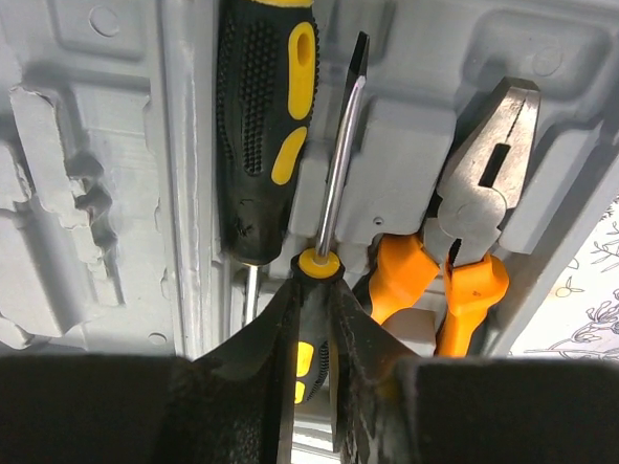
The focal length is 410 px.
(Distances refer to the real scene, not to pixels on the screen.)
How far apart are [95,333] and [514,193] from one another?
18.3cm

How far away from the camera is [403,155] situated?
0.113m

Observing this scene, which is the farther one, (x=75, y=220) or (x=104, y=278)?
(x=104, y=278)

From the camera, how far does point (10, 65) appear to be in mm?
115

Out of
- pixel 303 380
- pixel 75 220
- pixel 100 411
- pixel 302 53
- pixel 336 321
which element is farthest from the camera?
pixel 303 380

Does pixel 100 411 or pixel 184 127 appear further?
pixel 184 127

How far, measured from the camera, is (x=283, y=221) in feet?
0.419

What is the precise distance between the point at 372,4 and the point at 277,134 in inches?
1.54

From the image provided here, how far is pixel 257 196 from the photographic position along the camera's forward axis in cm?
11.6

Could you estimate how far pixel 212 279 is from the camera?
14.1cm

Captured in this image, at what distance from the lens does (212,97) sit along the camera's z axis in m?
0.099

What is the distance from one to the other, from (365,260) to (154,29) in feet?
0.307

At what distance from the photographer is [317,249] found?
5.27 inches

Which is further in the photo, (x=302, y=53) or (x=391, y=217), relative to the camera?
(x=391, y=217)

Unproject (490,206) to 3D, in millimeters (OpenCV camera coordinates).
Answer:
(52, -7, 117)

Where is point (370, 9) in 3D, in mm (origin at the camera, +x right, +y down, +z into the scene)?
(15, -54, 99)

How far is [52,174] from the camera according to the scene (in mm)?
123

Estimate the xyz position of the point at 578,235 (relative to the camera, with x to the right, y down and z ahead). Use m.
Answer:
(0.080, 0.001, 0.120)

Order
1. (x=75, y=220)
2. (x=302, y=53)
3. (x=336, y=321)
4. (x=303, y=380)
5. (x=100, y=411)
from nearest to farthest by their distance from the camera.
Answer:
(x=100, y=411), (x=302, y=53), (x=336, y=321), (x=75, y=220), (x=303, y=380)

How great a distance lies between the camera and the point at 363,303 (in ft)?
0.479

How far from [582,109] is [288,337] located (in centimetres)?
9.7

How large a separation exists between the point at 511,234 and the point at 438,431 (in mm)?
109

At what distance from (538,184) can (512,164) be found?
15mm
